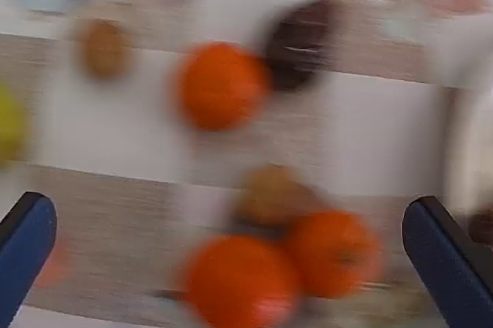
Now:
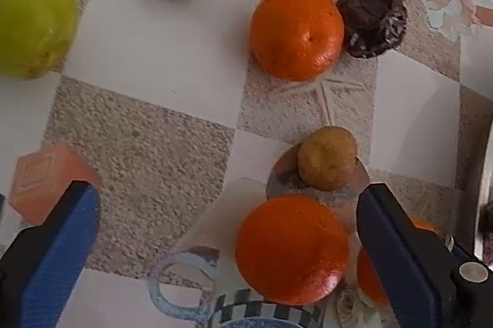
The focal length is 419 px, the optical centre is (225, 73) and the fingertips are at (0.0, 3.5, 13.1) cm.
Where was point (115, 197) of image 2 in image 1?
[80, 255]
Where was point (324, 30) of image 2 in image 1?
[229, 81]
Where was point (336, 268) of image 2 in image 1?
[282, 298]
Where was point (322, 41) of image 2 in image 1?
[231, 91]
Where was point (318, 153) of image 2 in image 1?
[261, 192]
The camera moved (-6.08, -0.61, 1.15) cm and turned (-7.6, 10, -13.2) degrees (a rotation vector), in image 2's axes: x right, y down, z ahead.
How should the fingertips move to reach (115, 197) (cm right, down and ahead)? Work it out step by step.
Match in image 1: (80, 255)
Lens distortion: too large to triangulate
Depth by eye ~ 13.4 cm
Right of the camera ~ -3.7 cm
Down from the camera ~ 4.2 cm
From the fingertips = (right, down, depth) - fingertips = (-3.7, 4.2, 13.4) - (0.0, 3.5, 13.1) = (-3.7, 0.7, 0.3) cm
Would closing now pinch that exact spot? maybe
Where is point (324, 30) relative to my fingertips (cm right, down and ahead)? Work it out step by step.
Match in image 1: (229, 81)
Lens distortion: small
With the camera's turn undone = (229, 81) rotated by (7.6, -10, 13.2) degrees = (160, 17)
Disparity in x = 160 - 324 = -164 px
Pixels from centre = 160 - 225 = -65 px
Depth = (focal length * move right - pixels from centre * move ahead) / disparity = (419 * (-6.08) - (-65) * 1.15) / (-164) = (-2547.52 - (-74.75)) / (-164) = -2472.77 / (-164) = 15.1 cm
Right of the camera = (x - centre x) * depth / focal length = (324 - 225) * 15.1 / 419 = 3.6 cm
Down from the camera = (y - centre y) * depth / focal length = (30 - 73) * 15.1 / 419 = -1.5 cm
From the fingertips = (right, down, depth) - fingertips = (3.6, -1.5, 15.1) - (0.0, 3.5, 13.1) = (3.6, -5.0, 2.0) cm
Would closing now pinch that exact spot? no
